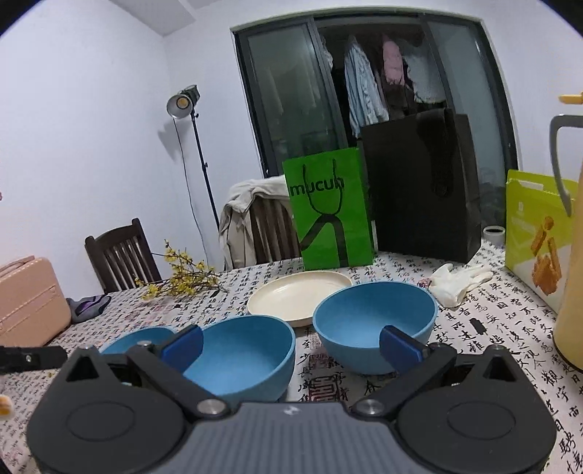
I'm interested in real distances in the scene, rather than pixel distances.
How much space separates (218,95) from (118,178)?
3.507 feet

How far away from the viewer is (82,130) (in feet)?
2.981

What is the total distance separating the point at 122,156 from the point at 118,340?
1.335m

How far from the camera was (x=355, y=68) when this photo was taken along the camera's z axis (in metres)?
2.159

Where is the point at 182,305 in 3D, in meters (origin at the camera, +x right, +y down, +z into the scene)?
(-0.280, 0.108, 0.644)

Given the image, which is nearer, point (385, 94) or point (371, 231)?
point (371, 231)

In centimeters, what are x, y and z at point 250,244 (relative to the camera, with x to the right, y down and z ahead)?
(-22.2, -10.1, 141.5)

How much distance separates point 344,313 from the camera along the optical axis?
0.378 meters

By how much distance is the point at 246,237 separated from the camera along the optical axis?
1.403 m

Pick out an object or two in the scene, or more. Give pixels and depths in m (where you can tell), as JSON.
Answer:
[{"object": "black bag", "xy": [419, 186], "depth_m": 0.544}, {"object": "cream plate", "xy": [295, 295], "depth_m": 0.572}, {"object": "tablecloth", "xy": [510, 328], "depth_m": 0.290}, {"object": "white glove", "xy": [457, 279], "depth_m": 0.421}, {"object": "green mucun paper bag", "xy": [330, 215], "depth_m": 0.625}, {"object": "snack box", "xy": [536, 237]}]

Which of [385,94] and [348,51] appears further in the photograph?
[385,94]

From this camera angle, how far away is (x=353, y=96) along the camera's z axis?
2330mm

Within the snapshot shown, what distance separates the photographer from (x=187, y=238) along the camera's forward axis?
1.915m

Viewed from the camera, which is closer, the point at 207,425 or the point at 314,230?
the point at 207,425

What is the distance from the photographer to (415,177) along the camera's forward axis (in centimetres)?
54.2

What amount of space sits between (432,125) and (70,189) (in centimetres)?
132.3

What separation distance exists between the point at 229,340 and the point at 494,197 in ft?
9.651

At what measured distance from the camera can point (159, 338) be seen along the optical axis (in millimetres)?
384
